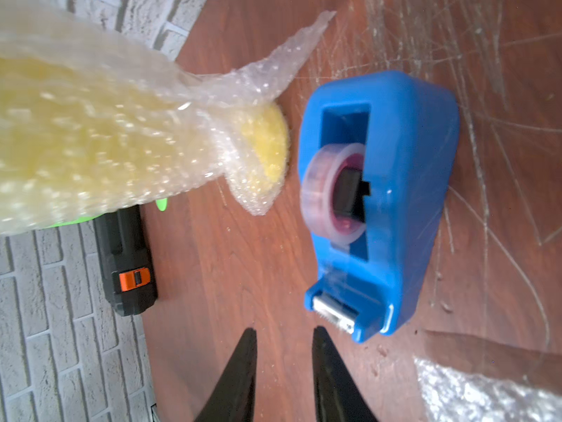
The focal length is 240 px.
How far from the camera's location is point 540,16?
8.2 cm

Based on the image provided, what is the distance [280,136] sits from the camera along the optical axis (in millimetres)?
171

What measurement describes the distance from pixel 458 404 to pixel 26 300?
35.87 inches

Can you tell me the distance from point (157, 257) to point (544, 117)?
584 mm

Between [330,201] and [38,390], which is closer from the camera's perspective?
[330,201]

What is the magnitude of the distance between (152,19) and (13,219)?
28.6 cm

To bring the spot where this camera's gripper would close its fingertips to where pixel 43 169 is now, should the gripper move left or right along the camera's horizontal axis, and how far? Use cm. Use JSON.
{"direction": "left", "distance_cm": 9.3}

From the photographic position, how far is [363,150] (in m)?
0.098

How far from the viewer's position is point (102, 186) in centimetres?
10.4

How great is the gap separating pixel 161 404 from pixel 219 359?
593mm

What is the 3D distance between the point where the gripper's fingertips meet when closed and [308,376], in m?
0.139

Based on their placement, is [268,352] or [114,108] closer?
[114,108]

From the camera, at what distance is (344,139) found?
0.355 feet

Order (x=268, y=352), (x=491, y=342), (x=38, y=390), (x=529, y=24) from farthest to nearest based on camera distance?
(x=38, y=390) > (x=268, y=352) > (x=491, y=342) > (x=529, y=24)

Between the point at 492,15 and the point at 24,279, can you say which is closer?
the point at 492,15

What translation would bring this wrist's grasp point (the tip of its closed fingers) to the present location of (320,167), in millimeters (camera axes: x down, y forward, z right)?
(-67, 3, 9)

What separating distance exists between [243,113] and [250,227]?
12.1 cm

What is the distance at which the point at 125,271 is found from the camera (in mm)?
521

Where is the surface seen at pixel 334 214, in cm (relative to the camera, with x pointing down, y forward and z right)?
(0.1, 9.9, 2.3)

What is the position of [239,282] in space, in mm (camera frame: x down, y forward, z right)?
(76, 273, -47)

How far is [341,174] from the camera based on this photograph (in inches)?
3.86

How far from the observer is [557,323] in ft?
0.296

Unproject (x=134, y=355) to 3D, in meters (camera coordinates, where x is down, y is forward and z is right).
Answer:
(0.422, 0.759, -0.457)

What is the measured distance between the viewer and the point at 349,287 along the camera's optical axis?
12.7 centimetres

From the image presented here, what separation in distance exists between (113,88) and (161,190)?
50 mm

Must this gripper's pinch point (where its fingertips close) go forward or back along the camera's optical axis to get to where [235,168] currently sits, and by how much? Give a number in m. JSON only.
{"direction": "forward", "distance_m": 0.052}

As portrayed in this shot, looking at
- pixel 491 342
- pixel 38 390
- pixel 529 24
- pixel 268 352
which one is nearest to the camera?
pixel 529 24
